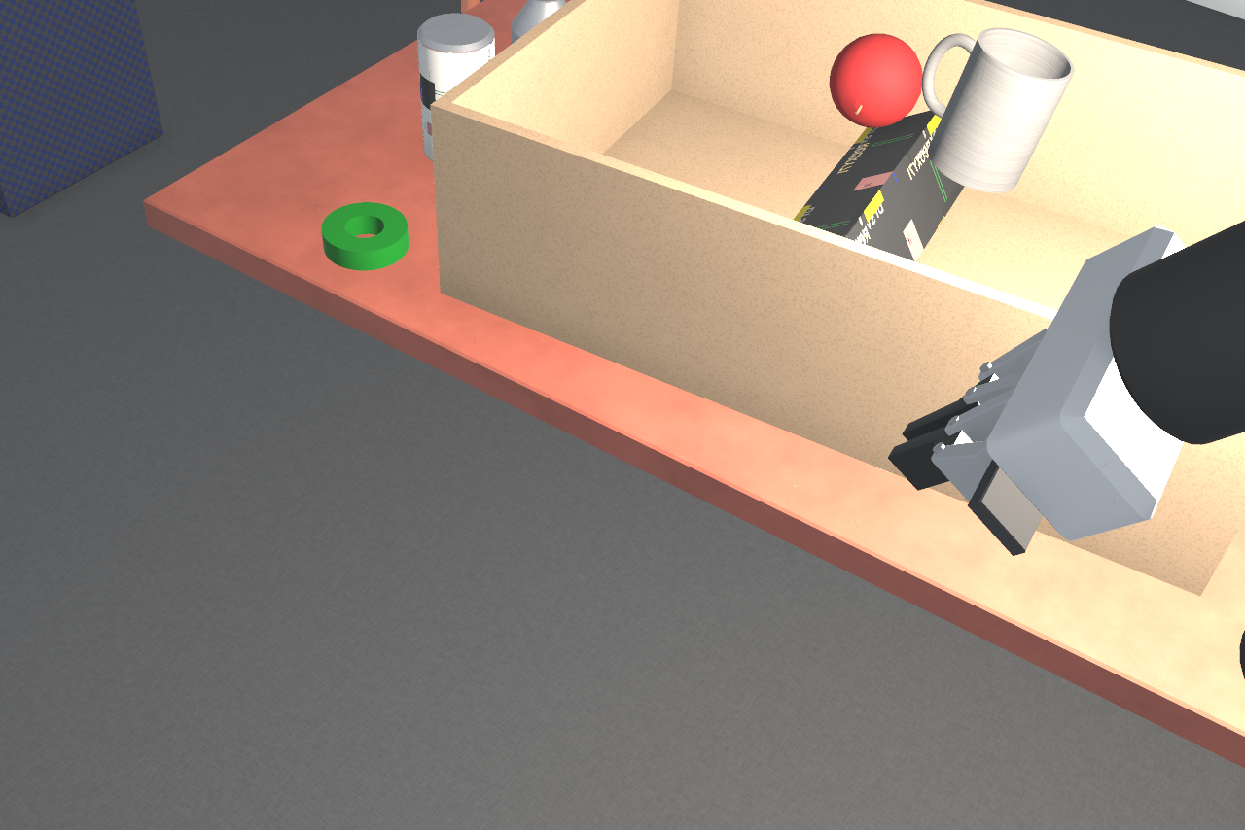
* **camera range to the mug at [995, 106]:** 998mm
* **pixel [380, 14] observed depth:** 2825mm
* **pixel [1049, 140] depth:** 1135mm
* **sensor-to-pixel [856, 658] distance:** 1643mm
* **sensor-to-pixel [741, 151] distance:** 1219mm
